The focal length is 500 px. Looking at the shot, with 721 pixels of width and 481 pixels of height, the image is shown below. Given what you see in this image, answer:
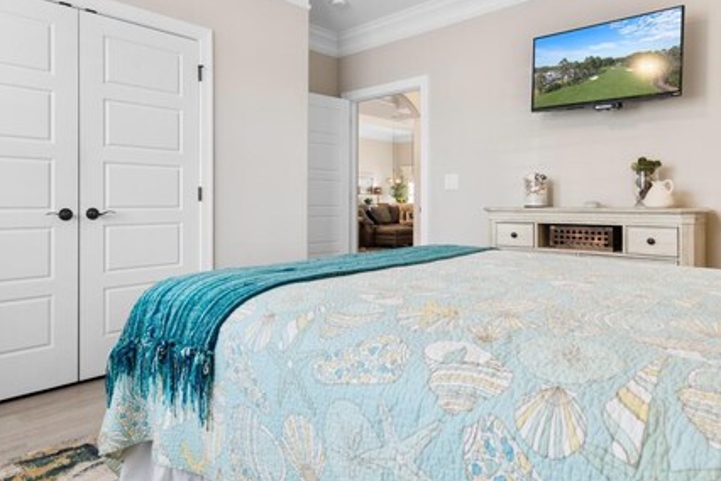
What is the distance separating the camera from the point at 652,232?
2947 mm

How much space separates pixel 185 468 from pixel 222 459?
0.17 metres

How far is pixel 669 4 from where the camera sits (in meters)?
3.10

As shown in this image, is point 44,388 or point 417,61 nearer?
point 44,388

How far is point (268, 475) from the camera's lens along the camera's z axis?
3.31ft

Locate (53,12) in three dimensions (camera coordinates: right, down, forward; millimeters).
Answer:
(-1670, -1239, 2572)

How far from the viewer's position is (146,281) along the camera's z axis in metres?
3.08

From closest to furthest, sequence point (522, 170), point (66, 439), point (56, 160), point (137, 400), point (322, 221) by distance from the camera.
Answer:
point (137, 400), point (66, 439), point (56, 160), point (522, 170), point (322, 221)

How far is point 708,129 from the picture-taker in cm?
302

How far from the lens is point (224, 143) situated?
3.43m

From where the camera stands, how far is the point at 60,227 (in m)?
2.69

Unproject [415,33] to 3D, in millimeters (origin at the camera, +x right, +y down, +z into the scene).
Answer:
(496, -1893, 4394)

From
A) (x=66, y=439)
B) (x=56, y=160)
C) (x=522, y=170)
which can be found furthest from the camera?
(x=522, y=170)

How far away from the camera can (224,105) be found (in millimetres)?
3400

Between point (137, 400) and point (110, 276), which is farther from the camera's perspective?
point (110, 276)

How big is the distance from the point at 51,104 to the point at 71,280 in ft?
3.18

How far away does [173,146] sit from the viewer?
10.3ft

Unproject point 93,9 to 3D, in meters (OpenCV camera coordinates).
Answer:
(-1.53, -1.33, 2.72)

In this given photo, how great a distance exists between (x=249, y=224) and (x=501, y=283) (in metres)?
2.55

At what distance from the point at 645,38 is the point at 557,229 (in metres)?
1.31

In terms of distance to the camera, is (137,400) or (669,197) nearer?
(137,400)

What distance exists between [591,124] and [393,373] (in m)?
3.23

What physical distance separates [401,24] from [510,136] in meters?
1.53
